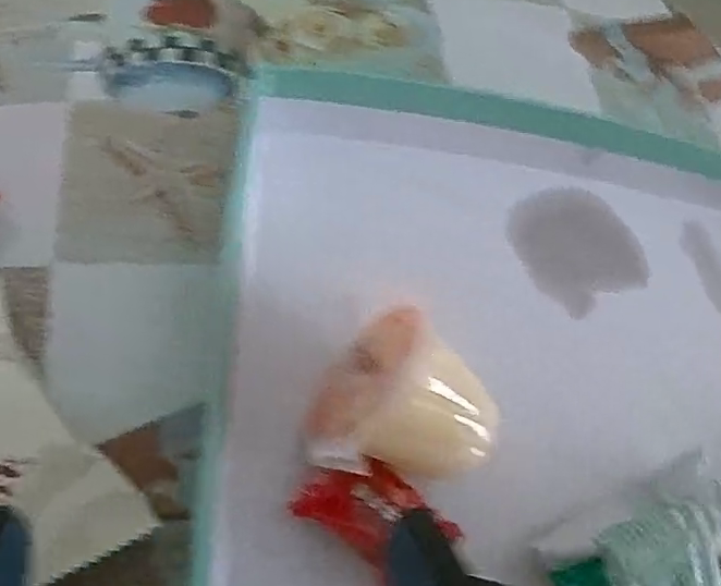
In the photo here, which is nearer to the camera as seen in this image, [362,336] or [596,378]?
[362,336]

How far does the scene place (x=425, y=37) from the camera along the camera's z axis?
24.2 centimetres

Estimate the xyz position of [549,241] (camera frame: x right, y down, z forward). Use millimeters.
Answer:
(64, -18, 217)

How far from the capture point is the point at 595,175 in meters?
0.23

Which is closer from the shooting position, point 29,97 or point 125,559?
point 125,559

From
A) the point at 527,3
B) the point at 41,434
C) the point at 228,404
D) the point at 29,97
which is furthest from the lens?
the point at 527,3

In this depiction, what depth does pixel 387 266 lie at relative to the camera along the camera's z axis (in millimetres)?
200

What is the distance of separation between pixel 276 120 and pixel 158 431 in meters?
0.10

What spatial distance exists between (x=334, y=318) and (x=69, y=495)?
0.287 ft

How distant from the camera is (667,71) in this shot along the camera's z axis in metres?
0.27

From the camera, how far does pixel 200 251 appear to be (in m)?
0.19

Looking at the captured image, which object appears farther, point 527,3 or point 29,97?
point 527,3

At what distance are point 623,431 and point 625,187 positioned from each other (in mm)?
89

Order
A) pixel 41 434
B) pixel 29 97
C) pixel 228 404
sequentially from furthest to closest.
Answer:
pixel 29 97 → pixel 228 404 → pixel 41 434

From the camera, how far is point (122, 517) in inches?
5.76

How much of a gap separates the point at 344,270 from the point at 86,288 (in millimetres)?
75

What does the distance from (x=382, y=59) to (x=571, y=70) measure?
0.264 feet

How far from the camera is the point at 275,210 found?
198 millimetres

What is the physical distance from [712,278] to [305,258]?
6.13 inches

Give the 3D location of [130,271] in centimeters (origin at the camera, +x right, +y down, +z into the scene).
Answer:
(-6.6, -0.7, 18.5)

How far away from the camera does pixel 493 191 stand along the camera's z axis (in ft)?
0.72

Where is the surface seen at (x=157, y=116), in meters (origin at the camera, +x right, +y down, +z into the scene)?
(-0.064, -0.059, 0.206)

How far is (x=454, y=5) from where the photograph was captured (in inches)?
9.94
